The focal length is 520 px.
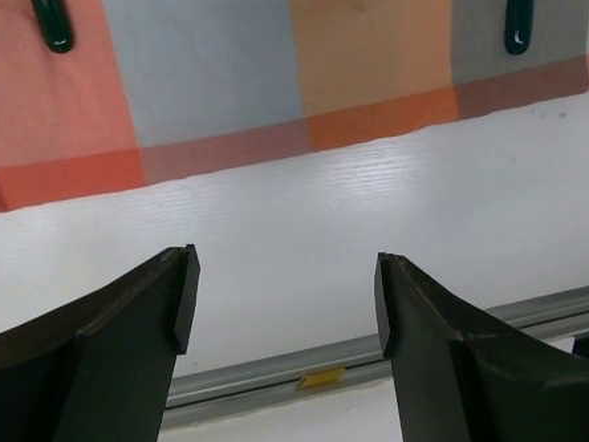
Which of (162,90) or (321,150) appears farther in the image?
(321,150)

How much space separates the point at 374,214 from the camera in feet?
1.24

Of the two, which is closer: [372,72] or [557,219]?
[372,72]

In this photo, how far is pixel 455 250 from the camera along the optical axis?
0.41m

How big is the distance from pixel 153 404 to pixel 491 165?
32.4 cm

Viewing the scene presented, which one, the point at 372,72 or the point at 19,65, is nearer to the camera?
the point at 19,65

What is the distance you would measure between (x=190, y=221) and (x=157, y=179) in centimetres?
3.7

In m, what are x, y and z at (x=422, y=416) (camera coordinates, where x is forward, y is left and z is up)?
(0.100, -0.025, -0.037)

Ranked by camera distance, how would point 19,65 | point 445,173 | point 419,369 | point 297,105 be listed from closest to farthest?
point 419,369
point 19,65
point 297,105
point 445,173

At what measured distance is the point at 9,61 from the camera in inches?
10.83

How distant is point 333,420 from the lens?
45.5 cm

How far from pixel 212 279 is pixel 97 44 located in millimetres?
172

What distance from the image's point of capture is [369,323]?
16.70 inches

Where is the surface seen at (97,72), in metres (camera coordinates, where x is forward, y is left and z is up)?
(0.288, 0.110, 0.083)

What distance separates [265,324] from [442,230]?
153 mm

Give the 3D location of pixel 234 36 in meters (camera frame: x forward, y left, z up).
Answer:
(0.295, 0.035, 0.105)

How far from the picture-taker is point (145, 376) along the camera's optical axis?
11.5cm

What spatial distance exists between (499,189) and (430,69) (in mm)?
117

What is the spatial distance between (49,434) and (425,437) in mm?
64

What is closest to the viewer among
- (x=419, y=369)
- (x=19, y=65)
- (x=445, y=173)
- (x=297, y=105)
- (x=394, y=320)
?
(x=419, y=369)

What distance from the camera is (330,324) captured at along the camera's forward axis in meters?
0.42

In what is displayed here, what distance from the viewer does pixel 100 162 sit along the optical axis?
1.026ft

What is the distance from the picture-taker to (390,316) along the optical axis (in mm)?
134
